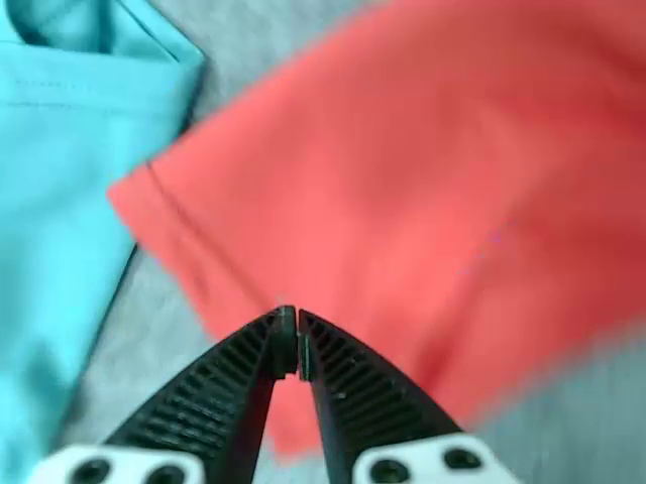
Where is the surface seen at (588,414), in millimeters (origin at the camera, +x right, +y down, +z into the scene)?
(113, 73, 188)

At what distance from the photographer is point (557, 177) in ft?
0.53

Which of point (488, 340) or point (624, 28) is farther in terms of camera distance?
point (488, 340)

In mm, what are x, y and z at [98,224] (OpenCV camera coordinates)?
(-76, -4, 163)

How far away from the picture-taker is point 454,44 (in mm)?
152

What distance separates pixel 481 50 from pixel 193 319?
0.472ft

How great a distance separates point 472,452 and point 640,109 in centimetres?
14.1

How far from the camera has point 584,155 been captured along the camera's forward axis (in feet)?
0.52

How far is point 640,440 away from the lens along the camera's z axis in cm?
19.1

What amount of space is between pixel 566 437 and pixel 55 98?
23.0 cm

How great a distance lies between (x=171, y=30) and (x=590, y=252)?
16.7 centimetres

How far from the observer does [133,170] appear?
0.518 feet

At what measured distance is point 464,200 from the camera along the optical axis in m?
0.17

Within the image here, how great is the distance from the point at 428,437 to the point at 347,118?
0.11 metres

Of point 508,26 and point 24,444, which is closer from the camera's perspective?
point 508,26

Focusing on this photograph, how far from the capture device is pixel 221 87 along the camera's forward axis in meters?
0.16

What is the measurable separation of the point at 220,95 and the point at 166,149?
27 mm

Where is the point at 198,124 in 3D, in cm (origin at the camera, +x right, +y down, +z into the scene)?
(-4.0, -4.0, 16.3)

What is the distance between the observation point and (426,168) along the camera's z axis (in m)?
0.16

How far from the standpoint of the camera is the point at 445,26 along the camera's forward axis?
0.494 feet
